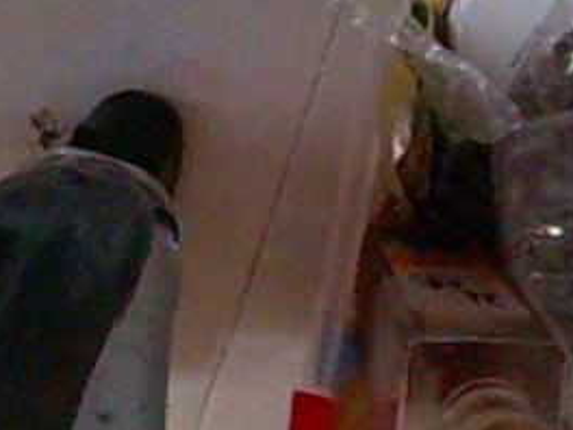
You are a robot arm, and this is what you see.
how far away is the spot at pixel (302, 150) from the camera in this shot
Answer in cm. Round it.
The depth is 64 centimeters.
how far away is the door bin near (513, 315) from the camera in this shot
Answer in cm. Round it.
I'd say 33 centimeters.
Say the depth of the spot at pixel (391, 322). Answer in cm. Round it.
34 centimeters, roughly.
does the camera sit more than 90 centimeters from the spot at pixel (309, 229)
No
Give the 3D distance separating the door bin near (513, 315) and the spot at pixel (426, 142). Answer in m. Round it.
That's roughly 0.09 meters.
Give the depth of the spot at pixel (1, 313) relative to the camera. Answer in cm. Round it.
Approximately 7 centimeters.
